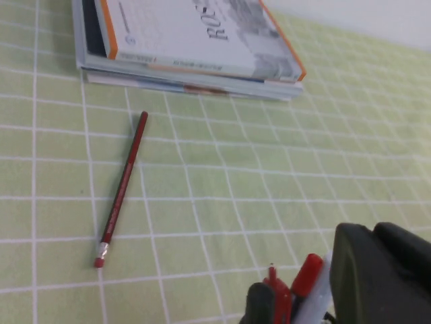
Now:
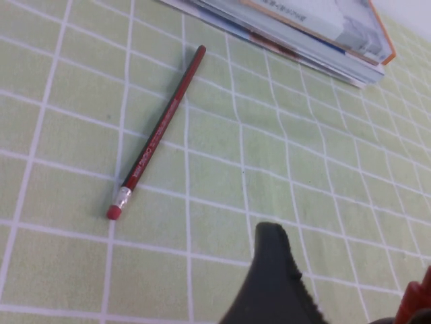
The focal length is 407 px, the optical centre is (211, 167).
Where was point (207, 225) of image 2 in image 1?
[170, 252]
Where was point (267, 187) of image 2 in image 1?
[214, 210]
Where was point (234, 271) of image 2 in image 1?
[196, 280]
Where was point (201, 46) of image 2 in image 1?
[143, 112]
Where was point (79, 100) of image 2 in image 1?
[58, 186]
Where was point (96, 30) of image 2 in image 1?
[60, 126]
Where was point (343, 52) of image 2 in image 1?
[263, 82]
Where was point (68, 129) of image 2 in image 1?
[54, 211]
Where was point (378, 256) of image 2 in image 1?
[314, 240]
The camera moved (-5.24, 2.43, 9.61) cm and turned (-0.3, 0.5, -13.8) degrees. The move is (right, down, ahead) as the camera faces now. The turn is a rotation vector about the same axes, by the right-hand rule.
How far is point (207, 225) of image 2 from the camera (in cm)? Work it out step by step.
Match in image 1: (170, 252)
Lens distortion: small
Without the rotation = (170, 252) rotated by (0.3, -0.5, 13.8) degrees = (148, 237)
Shift in x = 148 − 207 = -59 px
Pixels from centre = 148 − 211 = -63 px
Depth = (focal length × move right − pixels from centre × move ahead) / shift = (407 × (-5.24) − (-63) × 9.61) / (-59) = (-2132.68 − (-605.43)) / (-59) = -1527.25 / (-59) = 25.9 cm
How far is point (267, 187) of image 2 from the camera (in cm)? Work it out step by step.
Match in image 1: (214, 210)
Lens distortion: small
Without the rotation = (214, 210) rotated by (0.3, -0.5, 13.8) degrees = (200, 207)
Shift in x = 200 − 267 = -67 px
Pixels from centre = 200 − 211 = -11 px
Depth = (focal length × move right − pixels from centre × move ahead) / shift = (407 × (-5.24) − (-11) × 9.61) / (-67) = (-2132.68 − (-105.71)) / (-67) = -2026.97 / (-67) = 30.3 cm
